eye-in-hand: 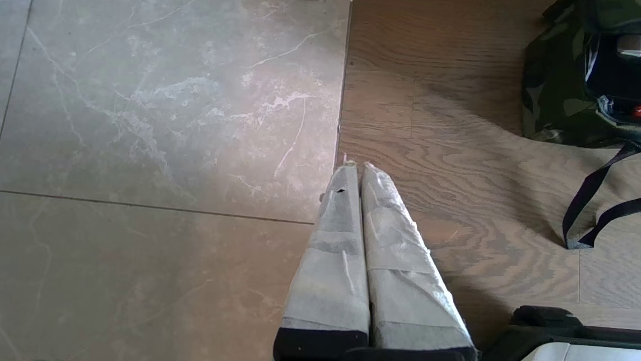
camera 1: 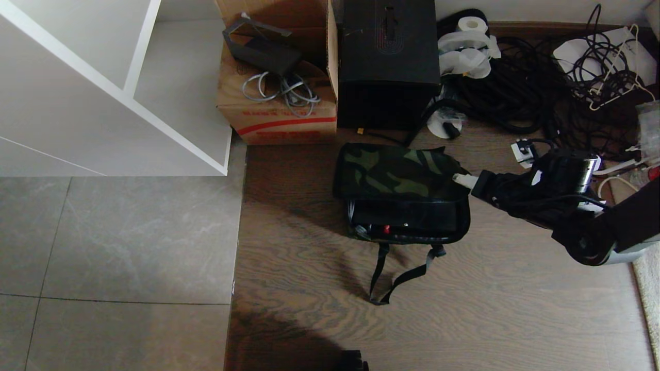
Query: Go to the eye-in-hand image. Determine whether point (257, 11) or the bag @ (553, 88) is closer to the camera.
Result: the bag @ (553, 88)
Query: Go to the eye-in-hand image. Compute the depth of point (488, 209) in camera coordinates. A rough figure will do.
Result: 0.63 metres
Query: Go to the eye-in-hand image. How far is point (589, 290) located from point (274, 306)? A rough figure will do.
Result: 0.54 metres
